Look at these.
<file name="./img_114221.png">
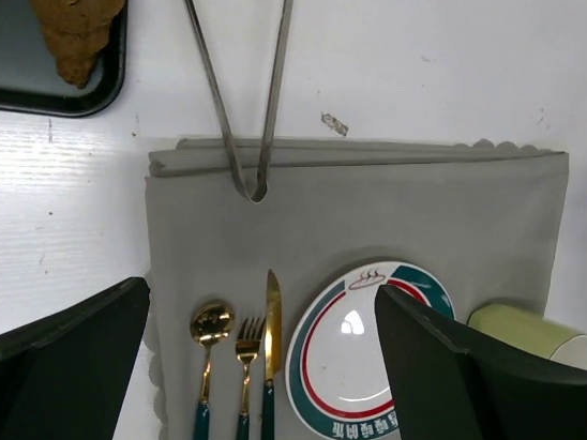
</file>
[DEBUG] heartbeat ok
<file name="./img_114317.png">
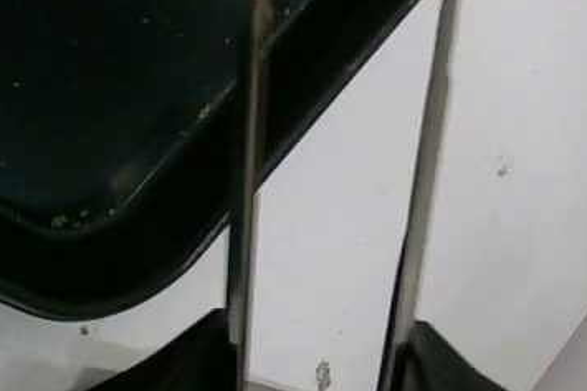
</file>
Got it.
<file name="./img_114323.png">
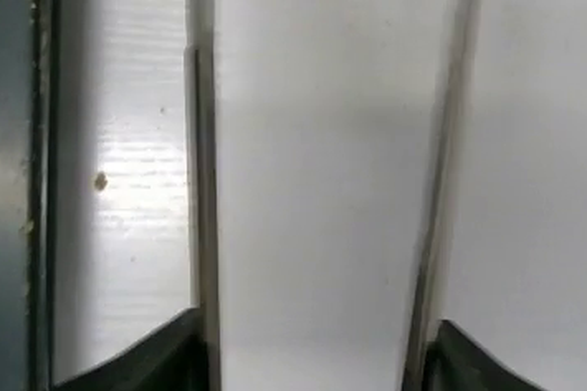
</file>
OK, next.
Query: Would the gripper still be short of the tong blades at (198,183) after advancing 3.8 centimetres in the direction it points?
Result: Yes.
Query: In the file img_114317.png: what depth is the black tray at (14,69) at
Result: Approx. 15.6 centimetres.
